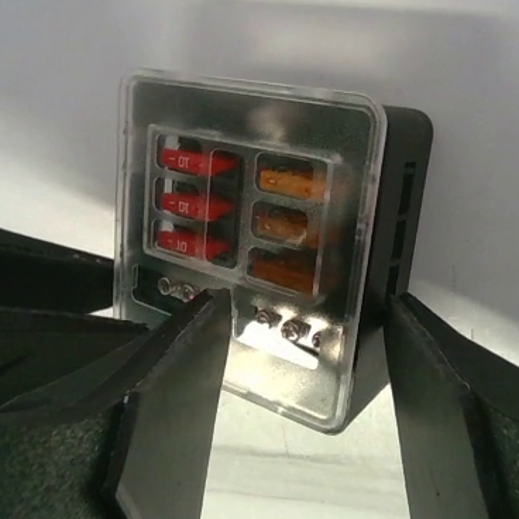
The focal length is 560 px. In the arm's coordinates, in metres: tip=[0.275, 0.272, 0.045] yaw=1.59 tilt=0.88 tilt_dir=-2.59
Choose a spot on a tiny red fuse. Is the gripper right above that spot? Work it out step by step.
Tiny red fuse: at (186, 243)
Going straight down, the gripper lands at: (295, 300)
Gap right in the image ~ -0.035 m
Gap up in the image ~ 0.013 m
Image right, in the arm's axes = (cos(yaw), sin(yaw)) = (cos(1.59), sin(1.59)) = (-0.019, 1.000)
Image up, in the arm's axes = (-sin(yaw), cos(yaw)) = (-1.000, -0.019)
Move = gap right * image right + gap up * image up = -0.035 * (-0.019, 1.000) + 0.013 * (-1.000, -0.019) = (-0.012, -0.035) m
Goal = tip + move = (0.275, 0.272) + (-0.012, -0.035) = (0.263, 0.237) m
Length of the move = sqrt((-0.012)**2 + (-0.035)**2) = 0.037 m
Lined up (within 0.02 m)? 0.037 >= 0.02, so no
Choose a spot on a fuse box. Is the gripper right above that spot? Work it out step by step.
Fuse box: at (277, 193)
Going straight down, the gripper lands at: (295, 300)
Gap right in the image ~ -0.004 m
Gap up in the image ~ 0.028 m
Image right, in the arm's axes = (cos(yaw), sin(yaw)) = (cos(1.59), sin(1.59)) = (-0.019, 1.000)
Image up, in the arm's axes = (-sin(yaw), cos(yaw)) = (-1.000, -0.019)
Move = gap right * image right + gap up * image up = -0.004 * (-0.019, 1.000) + 0.028 * (-1.000, -0.019) = (-0.028, -0.005) m
Goal = tip + move = (0.275, 0.272) + (-0.028, -0.005) = (0.247, 0.267) m
Length of the move = sqrt((-0.028)**2 + (-0.005)**2) = 0.028 m
Lined up (within 0.02 m)? 0.028 >= 0.02, so no
